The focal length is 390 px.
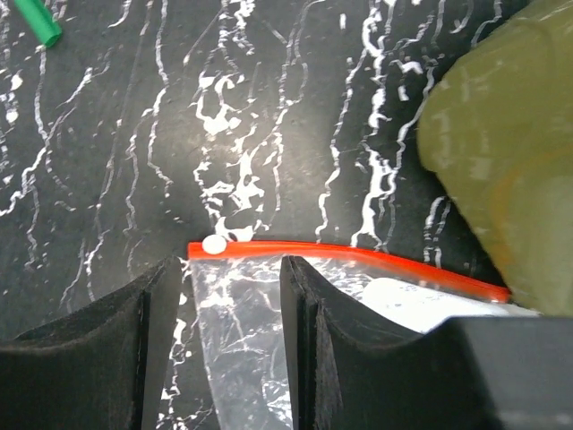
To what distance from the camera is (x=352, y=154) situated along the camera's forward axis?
0.291 meters

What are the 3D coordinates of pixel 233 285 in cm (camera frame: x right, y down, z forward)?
(-4.0, 5.1, 28.2)

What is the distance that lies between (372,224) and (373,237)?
0.035 feet

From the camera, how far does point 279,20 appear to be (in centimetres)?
26.8

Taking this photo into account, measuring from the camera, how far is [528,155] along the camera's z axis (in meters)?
0.191

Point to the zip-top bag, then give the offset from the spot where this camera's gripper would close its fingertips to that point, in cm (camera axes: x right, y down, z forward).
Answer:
(247, 358), offset (-0.8, 9.0, 14.3)

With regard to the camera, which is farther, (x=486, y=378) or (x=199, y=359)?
(x=199, y=359)

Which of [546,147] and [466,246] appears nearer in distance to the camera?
[546,147]

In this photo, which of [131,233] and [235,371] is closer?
[131,233]

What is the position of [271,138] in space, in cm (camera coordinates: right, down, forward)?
(-1.1, -5.4, 27.6)

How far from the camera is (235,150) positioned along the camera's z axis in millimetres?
271

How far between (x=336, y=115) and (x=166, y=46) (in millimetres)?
126

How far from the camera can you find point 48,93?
9.41 inches

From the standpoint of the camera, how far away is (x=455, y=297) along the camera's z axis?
271mm

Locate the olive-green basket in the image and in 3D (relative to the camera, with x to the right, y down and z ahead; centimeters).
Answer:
(534, 151), at (11.2, -2.9, 18.7)

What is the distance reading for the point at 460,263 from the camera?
322 mm

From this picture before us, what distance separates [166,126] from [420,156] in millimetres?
188

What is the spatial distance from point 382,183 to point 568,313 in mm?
141

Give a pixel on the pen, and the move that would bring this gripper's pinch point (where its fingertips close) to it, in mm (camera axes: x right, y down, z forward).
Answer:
(38,20), offset (-132, -139, 78)

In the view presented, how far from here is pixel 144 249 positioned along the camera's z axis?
0.264 m
